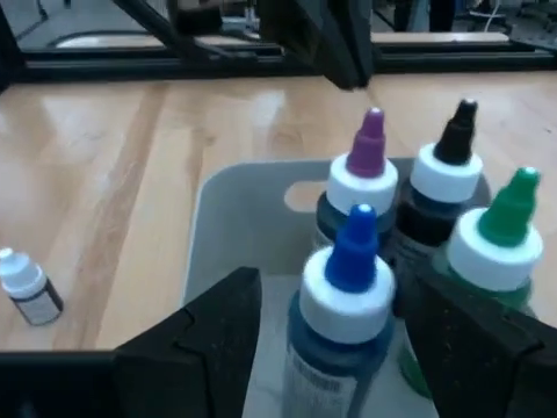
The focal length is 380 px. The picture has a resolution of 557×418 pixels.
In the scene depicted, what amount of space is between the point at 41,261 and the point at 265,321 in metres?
0.152

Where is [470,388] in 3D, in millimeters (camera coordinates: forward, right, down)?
(70, 37, 35)

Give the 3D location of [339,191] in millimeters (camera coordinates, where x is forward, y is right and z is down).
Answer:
(146, 24, -7)

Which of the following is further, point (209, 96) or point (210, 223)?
point (209, 96)

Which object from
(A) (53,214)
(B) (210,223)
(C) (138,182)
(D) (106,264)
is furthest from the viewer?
(C) (138,182)

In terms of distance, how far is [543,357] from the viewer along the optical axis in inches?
2.14

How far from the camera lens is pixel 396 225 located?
0.173 m

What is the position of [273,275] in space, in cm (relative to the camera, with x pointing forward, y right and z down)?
(22.5, -0.3, 4.0)

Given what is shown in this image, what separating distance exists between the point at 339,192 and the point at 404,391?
4.14 inches

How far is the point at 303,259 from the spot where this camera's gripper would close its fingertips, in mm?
112

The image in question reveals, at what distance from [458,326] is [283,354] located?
0.134 meters

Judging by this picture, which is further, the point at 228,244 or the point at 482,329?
the point at 228,244

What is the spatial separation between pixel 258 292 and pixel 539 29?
4.506 metres

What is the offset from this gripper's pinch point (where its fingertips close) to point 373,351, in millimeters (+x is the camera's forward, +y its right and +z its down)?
(2, 13, 23)

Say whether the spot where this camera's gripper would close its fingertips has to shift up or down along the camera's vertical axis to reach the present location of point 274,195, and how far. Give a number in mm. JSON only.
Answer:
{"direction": "up", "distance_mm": 26}

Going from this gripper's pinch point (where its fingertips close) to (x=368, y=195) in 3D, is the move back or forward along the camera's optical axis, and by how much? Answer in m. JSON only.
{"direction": "forward", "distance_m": 0.032}

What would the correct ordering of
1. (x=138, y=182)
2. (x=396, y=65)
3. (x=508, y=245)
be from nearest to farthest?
(x=508, y=245)
(x=138, y=182)
(x=396, y=65)

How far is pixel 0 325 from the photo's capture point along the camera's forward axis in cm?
21.0

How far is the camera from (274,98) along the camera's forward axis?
0.436m

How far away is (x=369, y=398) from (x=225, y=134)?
27.2cm

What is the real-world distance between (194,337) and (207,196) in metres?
0.107

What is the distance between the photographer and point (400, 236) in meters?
0.171

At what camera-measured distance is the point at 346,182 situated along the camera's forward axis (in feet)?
0.470

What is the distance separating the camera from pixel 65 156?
34.1cm

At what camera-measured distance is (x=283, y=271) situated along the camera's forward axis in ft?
0.736

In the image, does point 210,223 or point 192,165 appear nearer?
point 210,223

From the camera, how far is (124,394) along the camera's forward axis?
0.126ft
